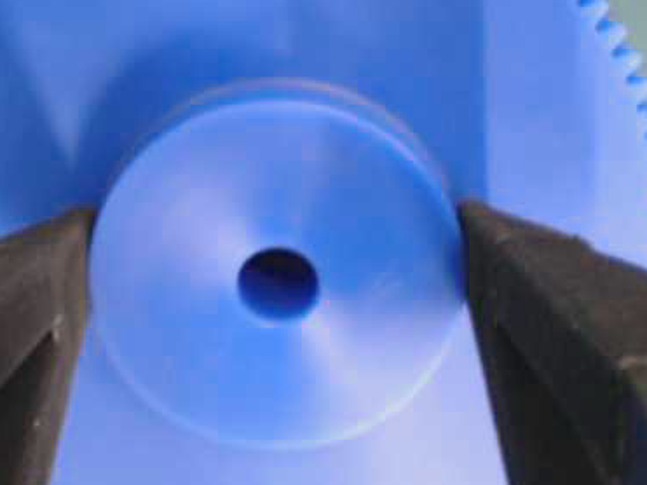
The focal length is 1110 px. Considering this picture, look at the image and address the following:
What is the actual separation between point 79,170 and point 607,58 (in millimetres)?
81

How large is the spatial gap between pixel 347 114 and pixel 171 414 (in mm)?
54

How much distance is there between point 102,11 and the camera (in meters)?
0.159

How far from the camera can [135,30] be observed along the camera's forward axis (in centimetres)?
16.0

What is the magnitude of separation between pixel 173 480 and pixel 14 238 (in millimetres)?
55

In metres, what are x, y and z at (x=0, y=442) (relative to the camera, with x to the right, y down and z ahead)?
(-0.040, 0.024, 0.137)

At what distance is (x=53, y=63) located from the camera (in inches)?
6.36

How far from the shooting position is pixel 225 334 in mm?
168

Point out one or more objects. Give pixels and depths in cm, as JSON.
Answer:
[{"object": "large gear", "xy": [279, 171], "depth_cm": 16.0}]

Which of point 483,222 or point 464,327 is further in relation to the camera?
point 464,327

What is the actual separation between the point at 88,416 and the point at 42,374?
3.0 centimetres

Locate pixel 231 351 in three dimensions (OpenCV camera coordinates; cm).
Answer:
(-1.4, 1.6, 16.9)

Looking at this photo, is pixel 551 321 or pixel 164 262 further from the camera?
pixel 164 262

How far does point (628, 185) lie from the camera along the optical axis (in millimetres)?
171

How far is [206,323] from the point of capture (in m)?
0.167

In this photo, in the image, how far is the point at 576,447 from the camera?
0.131 meters

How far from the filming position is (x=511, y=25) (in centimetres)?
16.2

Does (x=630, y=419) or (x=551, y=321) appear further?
(x=551, y=321)
